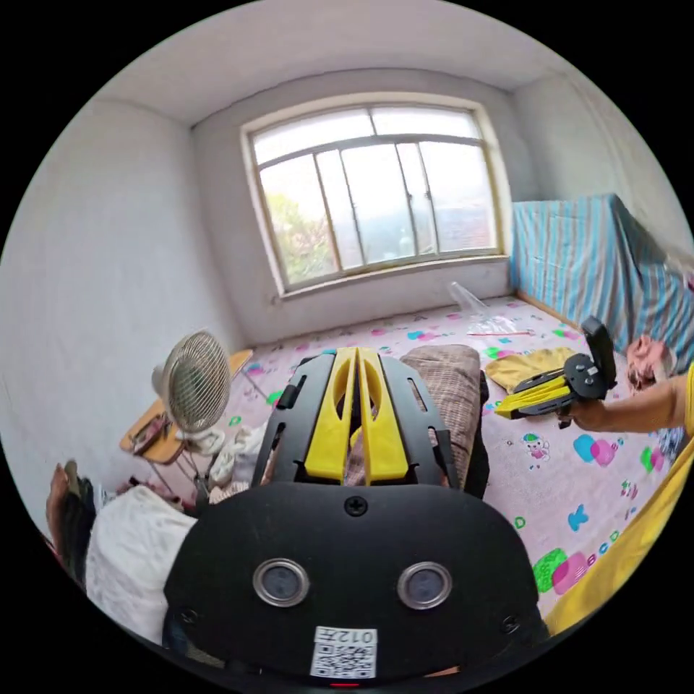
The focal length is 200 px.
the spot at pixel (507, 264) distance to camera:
6.4 ft
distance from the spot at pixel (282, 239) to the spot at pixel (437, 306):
6.7 ft
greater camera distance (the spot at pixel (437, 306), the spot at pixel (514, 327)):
the spot at pixel (437, 306)
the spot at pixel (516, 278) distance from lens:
6.3 ft
